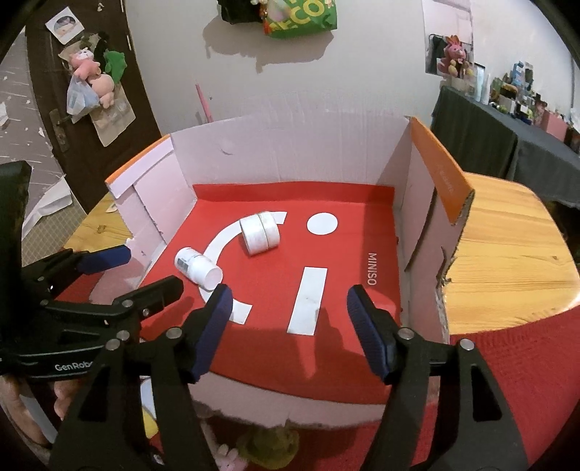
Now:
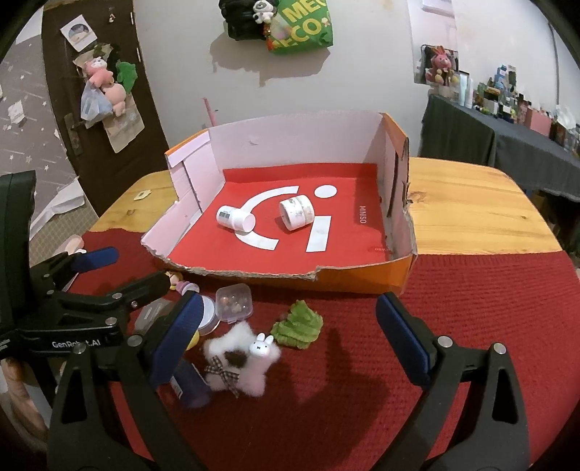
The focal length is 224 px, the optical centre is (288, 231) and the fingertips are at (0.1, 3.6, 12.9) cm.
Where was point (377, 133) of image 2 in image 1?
[400, 144]
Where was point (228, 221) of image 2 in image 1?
[187, 273]
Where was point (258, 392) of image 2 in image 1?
out of view
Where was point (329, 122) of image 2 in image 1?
[330, 125]
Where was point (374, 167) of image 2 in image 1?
[391, 191]
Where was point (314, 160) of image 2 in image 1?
[310, 177]
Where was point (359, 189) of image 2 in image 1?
[368, 222]
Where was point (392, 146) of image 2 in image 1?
[427, 174]
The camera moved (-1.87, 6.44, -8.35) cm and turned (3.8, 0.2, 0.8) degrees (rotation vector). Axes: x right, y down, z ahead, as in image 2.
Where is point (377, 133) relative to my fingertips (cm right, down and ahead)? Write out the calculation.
Same point in image 1: (400, 144)
Lens distortion: too large to triangulate
Depth by eye ~ 27.2 cm
Right of the camera ~ 12.4 cm
Down from the camera ~ -13.6 cm
Offset = (right, down, depth) - fingertips = (12.4, -13.6, 27.2) - (0.1, 3.6, 12.9) = (12.3, -17.2, 14.3) cm
Would the fingertips close on that exact spot? no
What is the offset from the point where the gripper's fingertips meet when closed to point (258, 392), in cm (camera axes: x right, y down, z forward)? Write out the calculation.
Same point in image 1: out of view, so can't triangulate
Depth by eye ~ 13.0 cm
Right of the camera ~ -2.2 cm
Down from the camera ~ 11.6 cm
Offset = (right, down, depth) - fingertips = (-2.2, 11.6, 13.0) - (0.1, 3.6, 12.9) = (-2.3, 8.0, 0.1) cm
Would the fingertips close on that exact spot? no
